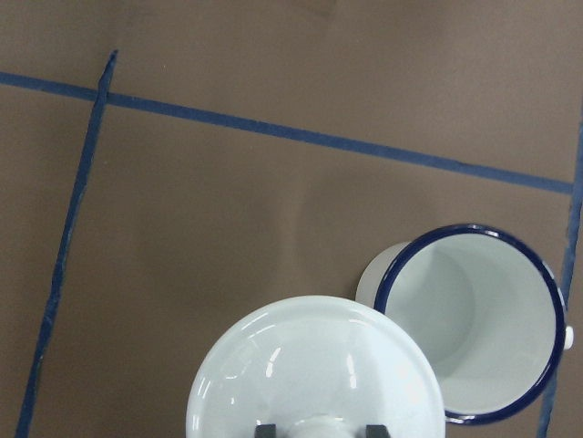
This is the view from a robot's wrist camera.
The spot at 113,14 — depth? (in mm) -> 347 millimeters
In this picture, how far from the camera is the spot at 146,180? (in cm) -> 33.7 centimeters
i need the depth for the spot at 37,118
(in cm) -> 33.8 centimeters
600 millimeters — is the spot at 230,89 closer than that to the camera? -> yes
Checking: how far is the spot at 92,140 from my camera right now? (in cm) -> 33.7 centimeters
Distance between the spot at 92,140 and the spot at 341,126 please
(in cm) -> 20.0 centimeters
